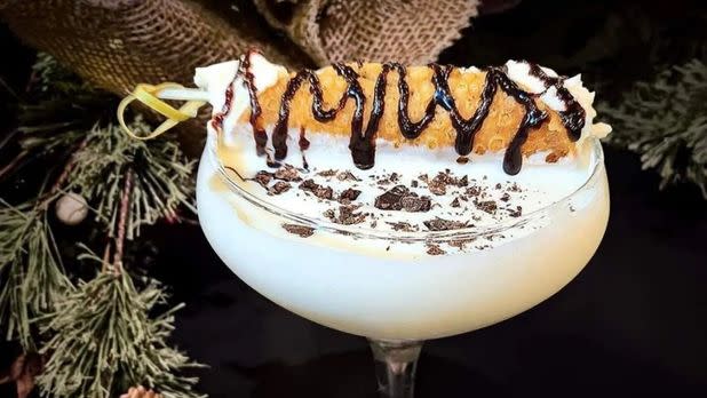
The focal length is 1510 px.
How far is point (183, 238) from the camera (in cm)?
50.5
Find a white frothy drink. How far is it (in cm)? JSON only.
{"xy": [398, 243], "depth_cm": 34.7}
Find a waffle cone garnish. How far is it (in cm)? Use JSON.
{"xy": [420, 111], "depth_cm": 37.8}
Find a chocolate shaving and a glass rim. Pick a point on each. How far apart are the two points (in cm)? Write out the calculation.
Chocolate shaving: at (402, 200), depth ~ 36.1 cm
Glass rim: at (402, 233), depth ~ 34.5 cm
Gap across the image ~ 0.8 cm
Depth gap = 36.1 - 34.5 = 1.6 cm
Distance = sqrt(gap across the image**2 + depth gap**2) = sqrt(0.8**2 + 1.6**2) = 1.8 cm
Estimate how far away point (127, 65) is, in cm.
44.5
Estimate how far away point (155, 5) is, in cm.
42.8
